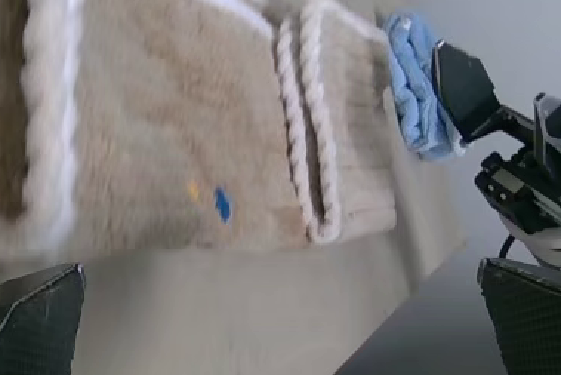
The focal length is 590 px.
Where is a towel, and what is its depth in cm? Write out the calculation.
Position in the image: (428, 129)
Edges: (399, 13), (438, 159)
Size in the image = sqrt((438 - 399)^2 + (159 - 13)^2) = 151 px
Real size ≈ 14.5 cm
Depth = focal length * real size / size in the image = 590 * 14.5 / 151 = 56.7 cm
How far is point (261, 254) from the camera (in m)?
0.221
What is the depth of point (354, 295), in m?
0.324
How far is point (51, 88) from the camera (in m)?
0.115
